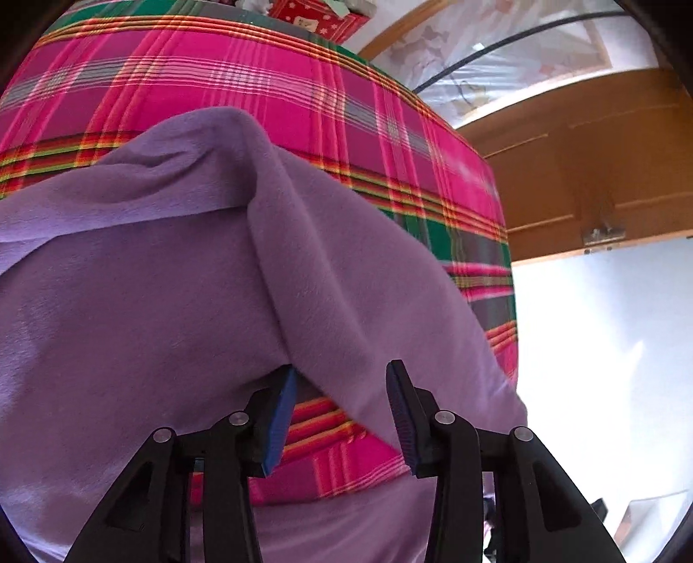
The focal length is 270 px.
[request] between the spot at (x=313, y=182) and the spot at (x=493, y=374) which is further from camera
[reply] the spot at (x=493, y=374)
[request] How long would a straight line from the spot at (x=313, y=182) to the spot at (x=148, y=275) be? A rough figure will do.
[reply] approximately 8cm
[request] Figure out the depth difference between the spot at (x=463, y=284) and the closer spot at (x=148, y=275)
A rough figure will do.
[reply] approximately 16cm
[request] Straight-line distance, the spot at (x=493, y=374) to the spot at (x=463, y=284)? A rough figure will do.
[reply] approximately 10cm
